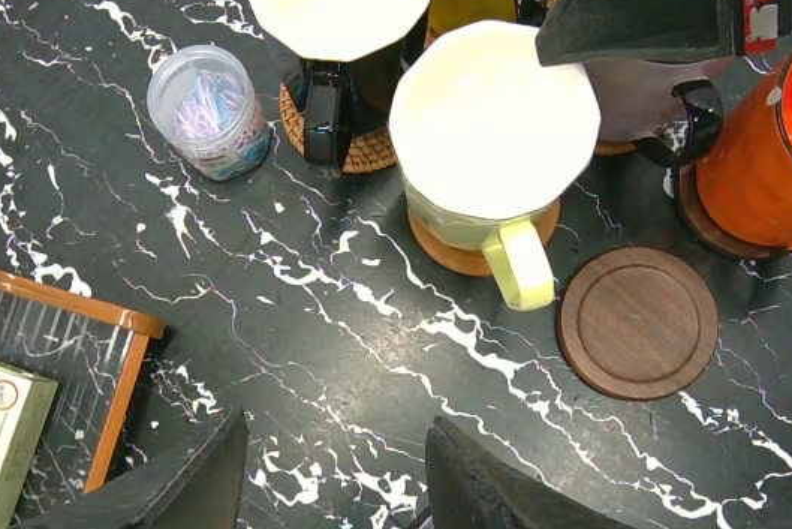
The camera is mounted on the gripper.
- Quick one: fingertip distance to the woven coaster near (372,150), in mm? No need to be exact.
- ~256 millimeters
